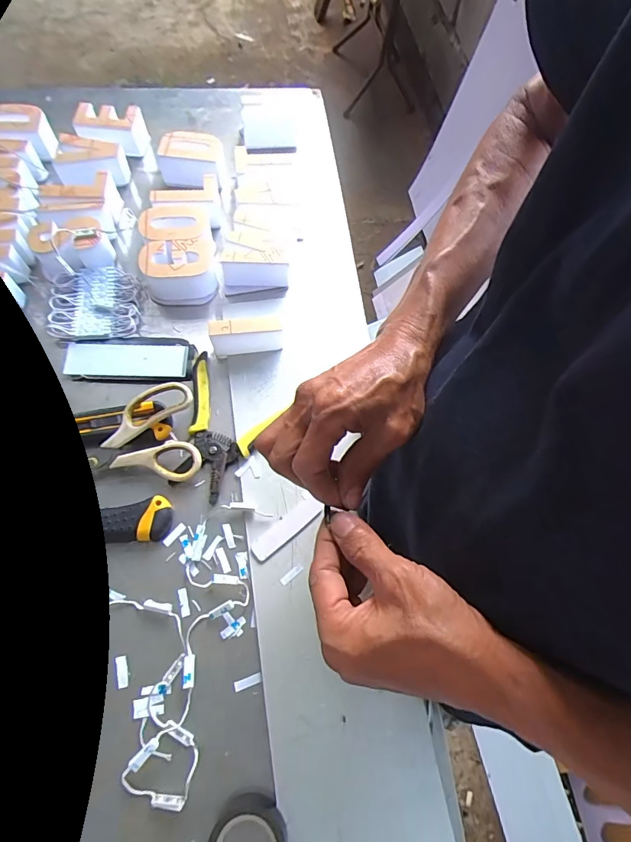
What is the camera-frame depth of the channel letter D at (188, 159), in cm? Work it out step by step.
Opposite edges: (156, 159), (225, 159)
Real size across the view ≈ 9.8 cm
Apparent size = 225 - 156 = 69 px
Focal length ≈ 430 px
Distance = focal length × real size / apparent size = 430 × 9.8 / 69 = 61.1 cm
